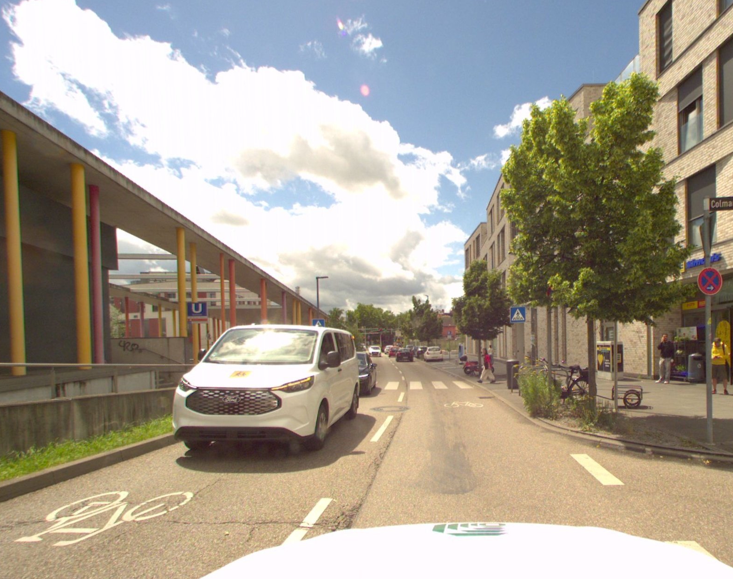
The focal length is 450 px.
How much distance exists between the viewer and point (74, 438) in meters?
7.53

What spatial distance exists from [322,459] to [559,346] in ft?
69.3

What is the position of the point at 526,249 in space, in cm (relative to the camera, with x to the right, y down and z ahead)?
(349, -89, 944)

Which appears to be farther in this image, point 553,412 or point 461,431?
point 553,412

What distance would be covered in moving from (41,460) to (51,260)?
10120 mm

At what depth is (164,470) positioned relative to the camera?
6.09 metres

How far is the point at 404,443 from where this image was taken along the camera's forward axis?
7.12m

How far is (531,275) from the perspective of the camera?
30.5 feet

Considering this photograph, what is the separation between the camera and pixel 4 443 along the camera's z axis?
21.0 ft

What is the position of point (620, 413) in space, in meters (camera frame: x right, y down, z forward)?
(5.37, 2.55, 8.42)

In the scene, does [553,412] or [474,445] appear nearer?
[474,445]

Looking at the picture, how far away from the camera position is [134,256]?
84.7ft

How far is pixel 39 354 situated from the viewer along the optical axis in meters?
13.7

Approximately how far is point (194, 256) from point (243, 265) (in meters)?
4.98

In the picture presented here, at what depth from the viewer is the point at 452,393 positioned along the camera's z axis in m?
14.8

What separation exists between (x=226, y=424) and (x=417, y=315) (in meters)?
45.2

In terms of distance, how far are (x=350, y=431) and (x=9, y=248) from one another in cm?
899

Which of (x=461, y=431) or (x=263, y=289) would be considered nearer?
(x=461, y=431)

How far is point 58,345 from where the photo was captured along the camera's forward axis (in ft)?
47.1

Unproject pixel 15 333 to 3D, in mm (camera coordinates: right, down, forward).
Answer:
(-7580, 1095, 11964)

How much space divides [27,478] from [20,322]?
798 cm

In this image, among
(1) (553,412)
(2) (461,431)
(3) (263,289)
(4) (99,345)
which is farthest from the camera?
(3) (263,289)

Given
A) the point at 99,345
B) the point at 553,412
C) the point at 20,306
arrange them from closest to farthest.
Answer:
the point at 553,412, the point at 20,306, the point at 99,345
